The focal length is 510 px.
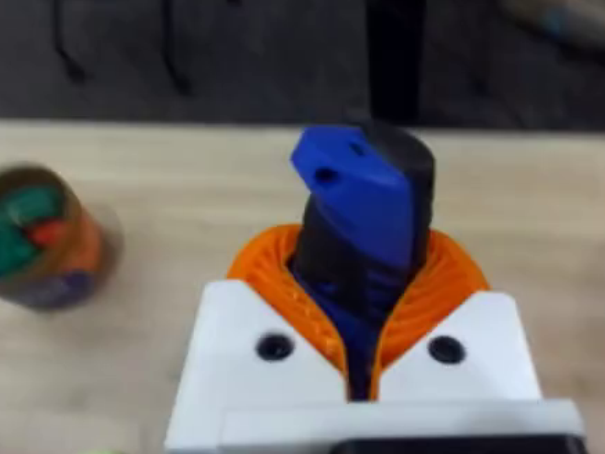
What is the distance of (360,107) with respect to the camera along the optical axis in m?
1.718

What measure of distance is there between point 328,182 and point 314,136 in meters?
0.016

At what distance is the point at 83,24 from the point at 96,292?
1.770 m

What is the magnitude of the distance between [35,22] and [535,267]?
215.6 centimetres

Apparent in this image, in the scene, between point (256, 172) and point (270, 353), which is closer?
point (270, 353)

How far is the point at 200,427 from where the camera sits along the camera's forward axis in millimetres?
97

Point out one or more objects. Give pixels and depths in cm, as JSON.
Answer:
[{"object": "bucket", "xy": [22, 238], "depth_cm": 55.3}]

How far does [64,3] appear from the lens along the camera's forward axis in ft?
6.866

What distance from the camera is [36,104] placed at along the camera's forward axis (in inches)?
73.83

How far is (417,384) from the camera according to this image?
0.344 ft

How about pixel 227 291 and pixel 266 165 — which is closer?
pixel 227 291

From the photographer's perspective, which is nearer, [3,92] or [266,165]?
[266,165]

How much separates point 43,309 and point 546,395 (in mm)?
559

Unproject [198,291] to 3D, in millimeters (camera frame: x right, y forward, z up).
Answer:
(-120, 605, -75)

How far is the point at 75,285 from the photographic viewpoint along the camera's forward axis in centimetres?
57.8

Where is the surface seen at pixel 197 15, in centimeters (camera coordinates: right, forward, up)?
(-40.7, 199.0, 82.4)

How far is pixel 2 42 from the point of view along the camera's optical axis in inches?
80.01

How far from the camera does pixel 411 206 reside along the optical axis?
12.9cm
